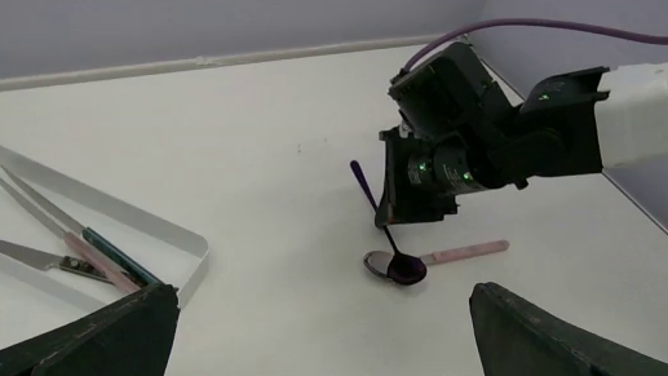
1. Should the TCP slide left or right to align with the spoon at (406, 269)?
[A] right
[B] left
[A]
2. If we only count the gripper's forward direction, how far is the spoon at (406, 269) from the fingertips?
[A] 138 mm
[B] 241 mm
[B]
